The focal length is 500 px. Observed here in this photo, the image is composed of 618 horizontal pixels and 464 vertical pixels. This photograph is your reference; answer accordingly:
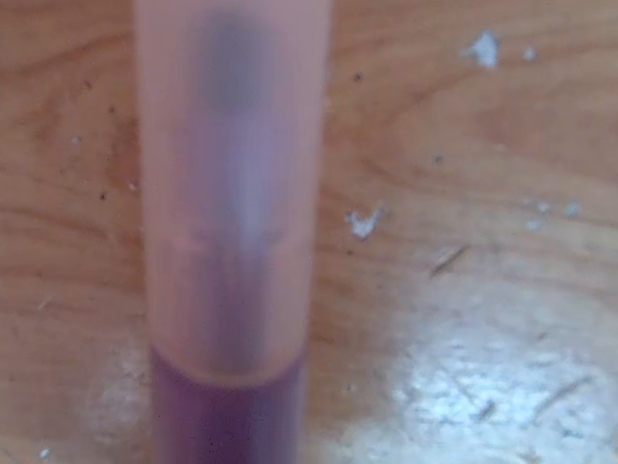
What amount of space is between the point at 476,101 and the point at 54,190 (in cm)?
6.6

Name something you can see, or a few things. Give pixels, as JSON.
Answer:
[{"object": "pen", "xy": [224, 455]}]

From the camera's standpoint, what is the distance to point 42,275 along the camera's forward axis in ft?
0.27

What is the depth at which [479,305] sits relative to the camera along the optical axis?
3.47 inches

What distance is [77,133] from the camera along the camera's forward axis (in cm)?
7.5

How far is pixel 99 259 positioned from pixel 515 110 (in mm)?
68

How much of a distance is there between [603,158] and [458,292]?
0.03 meters

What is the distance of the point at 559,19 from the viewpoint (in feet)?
0.25

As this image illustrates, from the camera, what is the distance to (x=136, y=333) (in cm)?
8.6

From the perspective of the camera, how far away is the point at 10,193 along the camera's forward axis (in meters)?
0.08

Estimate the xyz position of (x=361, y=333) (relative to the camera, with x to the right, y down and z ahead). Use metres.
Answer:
(0.008, 0.016, 0.088)

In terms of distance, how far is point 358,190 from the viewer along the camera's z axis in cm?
8.1

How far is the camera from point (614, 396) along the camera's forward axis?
0.312 ft

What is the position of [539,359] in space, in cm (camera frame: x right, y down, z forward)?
(3.6, 2.0, 9.2)
